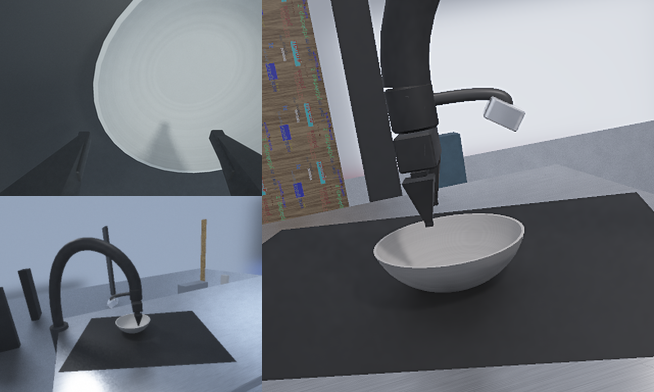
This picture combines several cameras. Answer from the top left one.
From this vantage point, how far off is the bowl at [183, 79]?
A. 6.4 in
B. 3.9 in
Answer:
A
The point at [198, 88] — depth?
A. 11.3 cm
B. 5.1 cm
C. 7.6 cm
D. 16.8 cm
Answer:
D
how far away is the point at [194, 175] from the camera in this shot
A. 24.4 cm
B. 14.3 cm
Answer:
A
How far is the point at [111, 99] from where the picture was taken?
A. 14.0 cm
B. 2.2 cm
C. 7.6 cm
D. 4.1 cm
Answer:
A
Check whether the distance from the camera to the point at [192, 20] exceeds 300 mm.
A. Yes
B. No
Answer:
B
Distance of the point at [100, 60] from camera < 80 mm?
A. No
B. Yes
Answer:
A
